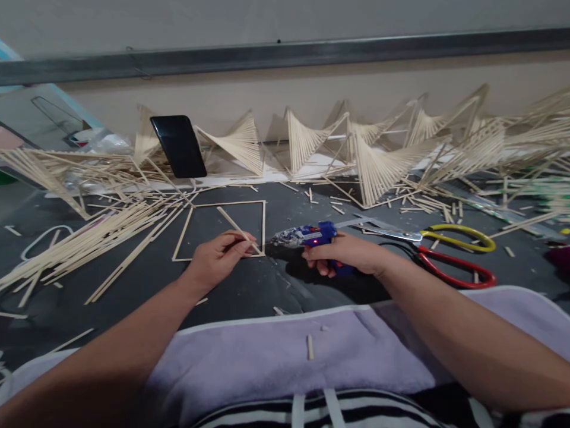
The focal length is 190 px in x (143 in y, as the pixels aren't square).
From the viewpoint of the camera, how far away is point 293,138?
0.439 metres

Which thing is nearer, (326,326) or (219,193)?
(326,326)

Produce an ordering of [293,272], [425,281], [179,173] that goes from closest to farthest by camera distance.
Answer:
[425,281], [293,272], [179,173]

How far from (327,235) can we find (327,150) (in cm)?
41.9

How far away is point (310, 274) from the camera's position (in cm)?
31.0

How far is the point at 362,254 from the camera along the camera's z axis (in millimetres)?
241

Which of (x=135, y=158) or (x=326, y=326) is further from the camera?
(x=135, y=158)

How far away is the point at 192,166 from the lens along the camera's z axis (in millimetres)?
413

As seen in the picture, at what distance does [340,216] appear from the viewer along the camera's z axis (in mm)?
391

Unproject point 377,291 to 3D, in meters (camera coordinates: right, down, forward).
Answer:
(0.145, 0.161, 0.301)

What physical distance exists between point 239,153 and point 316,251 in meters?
0.347

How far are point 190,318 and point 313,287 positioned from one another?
0.186 metres

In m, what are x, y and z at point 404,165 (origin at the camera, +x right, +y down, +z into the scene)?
(0.222, -0.119, 0.360)

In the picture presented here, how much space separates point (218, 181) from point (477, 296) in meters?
0.553

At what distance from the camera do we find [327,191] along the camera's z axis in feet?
1.465

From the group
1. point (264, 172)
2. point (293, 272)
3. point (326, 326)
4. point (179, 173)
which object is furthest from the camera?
point (264, 172)

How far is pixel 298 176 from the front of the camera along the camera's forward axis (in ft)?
1.572

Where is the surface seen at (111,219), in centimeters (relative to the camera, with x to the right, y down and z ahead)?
(-36.4, 1.5, 37.8)

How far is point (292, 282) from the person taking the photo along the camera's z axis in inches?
11.76

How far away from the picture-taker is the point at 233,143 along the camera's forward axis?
429mm

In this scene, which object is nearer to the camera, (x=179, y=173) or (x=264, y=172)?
(x=179, y=173)

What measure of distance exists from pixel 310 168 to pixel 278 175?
0.300ft

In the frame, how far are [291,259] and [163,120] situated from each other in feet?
1.416
